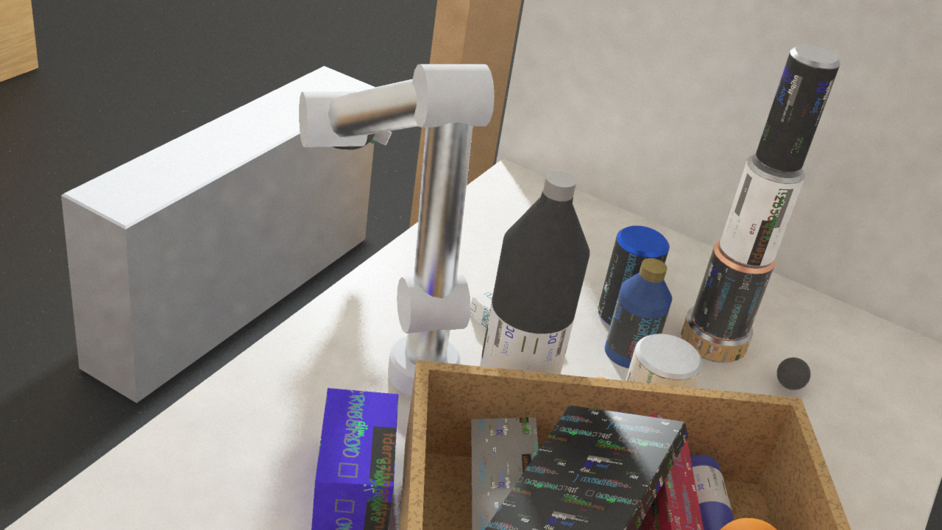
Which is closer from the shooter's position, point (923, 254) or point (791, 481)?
point (791, 481)

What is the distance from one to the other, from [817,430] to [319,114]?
67.9cm

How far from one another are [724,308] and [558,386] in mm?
303

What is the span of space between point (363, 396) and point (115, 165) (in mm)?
1965

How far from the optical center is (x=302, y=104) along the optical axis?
1.163 metres

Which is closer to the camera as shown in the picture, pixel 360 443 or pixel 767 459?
pixel 360 443

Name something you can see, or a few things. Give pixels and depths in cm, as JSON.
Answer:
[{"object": "bottle", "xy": [538, 283], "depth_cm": 102.9}]

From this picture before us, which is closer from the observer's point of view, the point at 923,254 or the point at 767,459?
the point at 767,459

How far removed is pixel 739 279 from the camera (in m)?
1.240

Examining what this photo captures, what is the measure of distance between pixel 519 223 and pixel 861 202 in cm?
58.3

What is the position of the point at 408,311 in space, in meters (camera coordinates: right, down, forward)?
(-0.066, 0.049, 1.128)

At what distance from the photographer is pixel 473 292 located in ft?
4.480

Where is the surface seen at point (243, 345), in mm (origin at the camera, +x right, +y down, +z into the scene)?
(-495, 175, 2296)

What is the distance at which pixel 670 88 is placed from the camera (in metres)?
1.457

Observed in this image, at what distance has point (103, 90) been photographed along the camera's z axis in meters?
3.118

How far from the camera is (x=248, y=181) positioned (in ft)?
6.994

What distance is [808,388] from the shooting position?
1300 millimetres

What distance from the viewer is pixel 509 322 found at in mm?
1068
